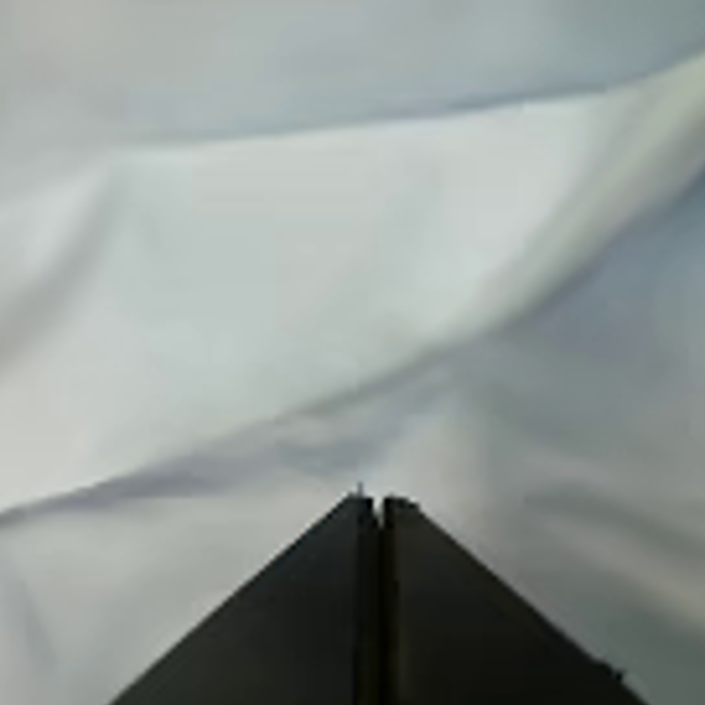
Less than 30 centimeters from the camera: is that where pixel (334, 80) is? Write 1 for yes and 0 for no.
1
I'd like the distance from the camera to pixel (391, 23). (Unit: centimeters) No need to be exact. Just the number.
20
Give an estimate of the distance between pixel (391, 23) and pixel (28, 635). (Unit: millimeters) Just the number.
116
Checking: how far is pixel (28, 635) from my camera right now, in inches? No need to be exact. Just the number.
8
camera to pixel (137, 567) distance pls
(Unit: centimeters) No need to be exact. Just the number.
21
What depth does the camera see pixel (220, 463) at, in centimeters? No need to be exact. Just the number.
22
